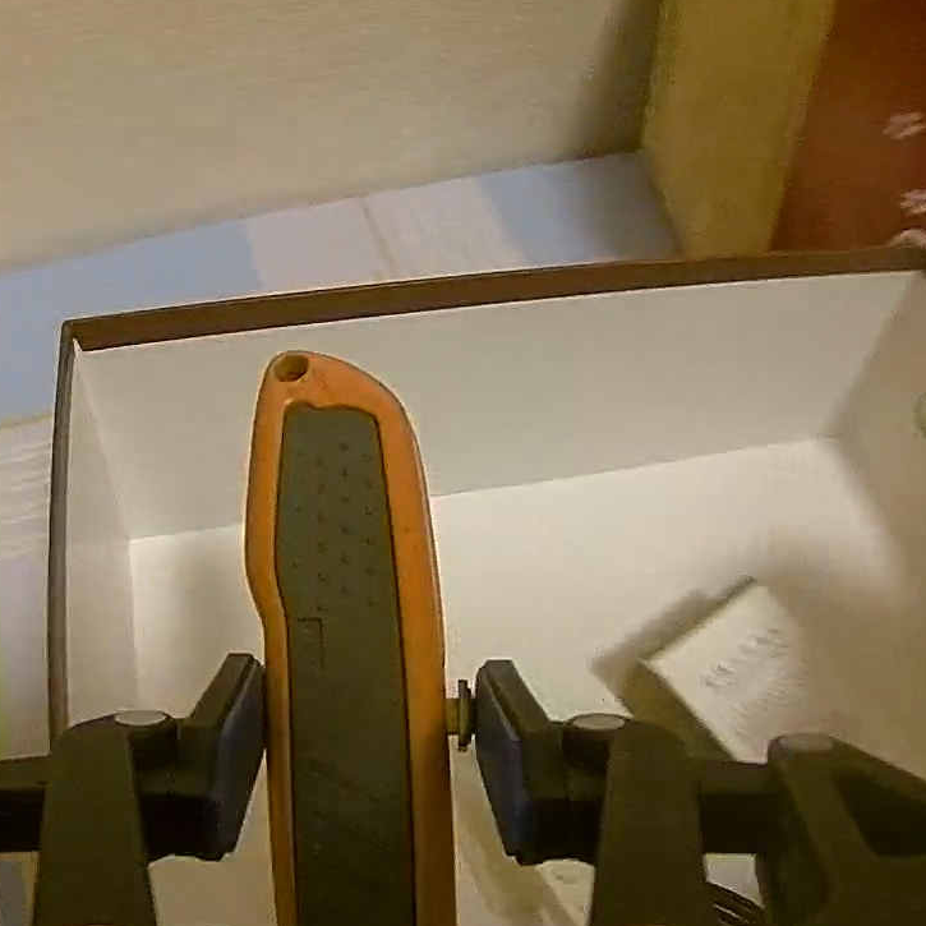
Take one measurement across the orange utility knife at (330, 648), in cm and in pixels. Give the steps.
Real size ≈ 2.9 cm
Edges: (264, 654), (442, 639)
Size in pixels = √((442 − 264)² + (654 − 639)²) = 179 px
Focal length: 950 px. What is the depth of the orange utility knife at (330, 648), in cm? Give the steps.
Depth = focal length × real size / size in pixels = 950 × 2.9 / 179 = 15.4 cm
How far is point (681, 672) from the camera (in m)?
0.305
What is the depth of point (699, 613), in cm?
36.2
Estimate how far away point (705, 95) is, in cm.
43.4
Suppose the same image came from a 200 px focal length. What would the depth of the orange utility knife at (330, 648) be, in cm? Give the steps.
Depth = focal length × real size / size in pixels = 200 × 2.9 / 179 = 3.2 cm
